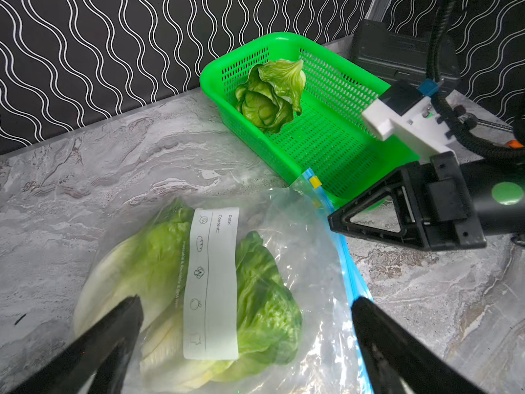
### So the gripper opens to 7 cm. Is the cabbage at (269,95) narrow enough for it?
Nope.

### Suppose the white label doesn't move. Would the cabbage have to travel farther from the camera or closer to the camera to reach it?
Closer.

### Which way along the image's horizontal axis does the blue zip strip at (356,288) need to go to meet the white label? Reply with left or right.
Left.

